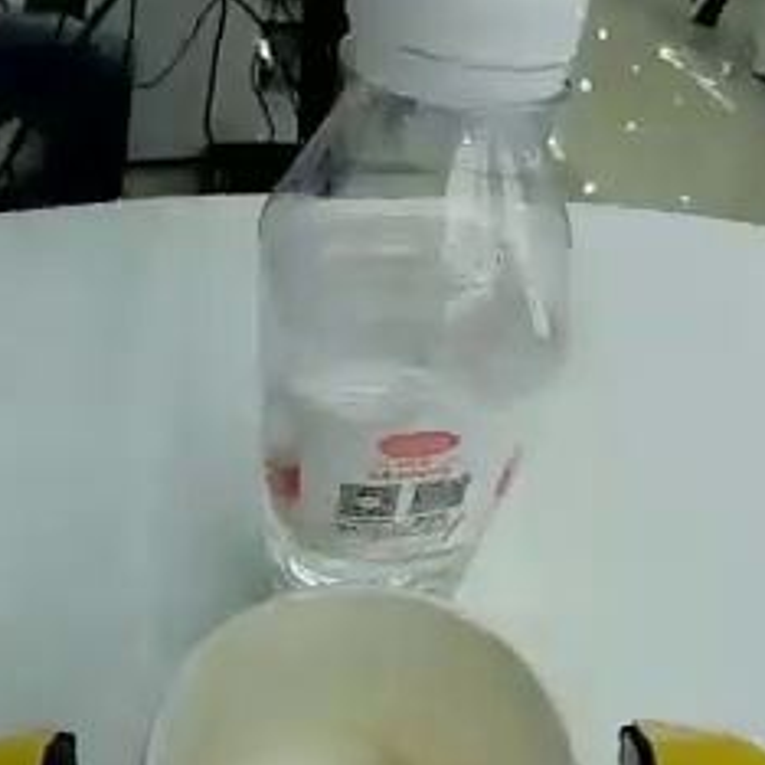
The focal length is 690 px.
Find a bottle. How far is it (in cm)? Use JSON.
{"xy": [413, 230], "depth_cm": 9.5}
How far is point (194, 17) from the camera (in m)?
1.30
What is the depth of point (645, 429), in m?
0.25
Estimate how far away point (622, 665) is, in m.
0.19
